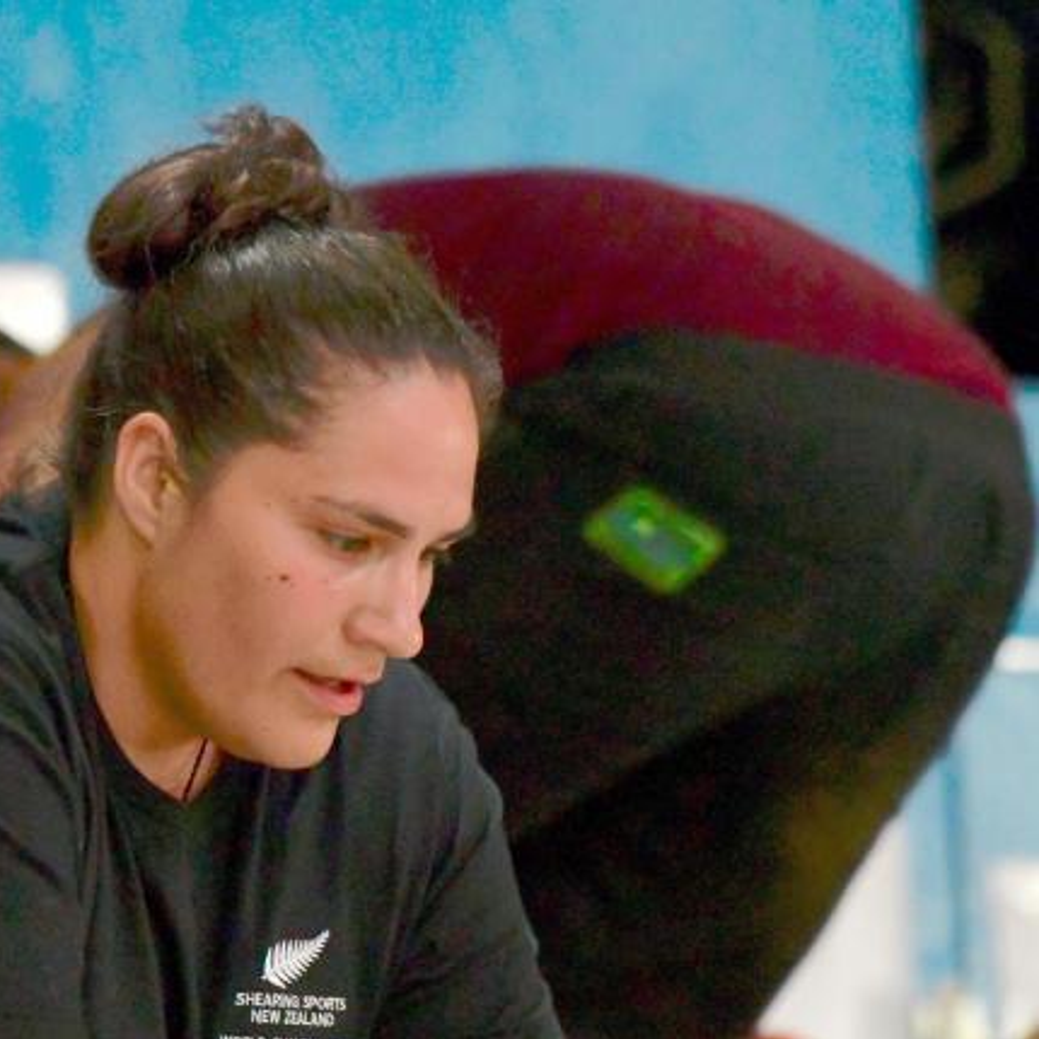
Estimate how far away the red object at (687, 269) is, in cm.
623.4
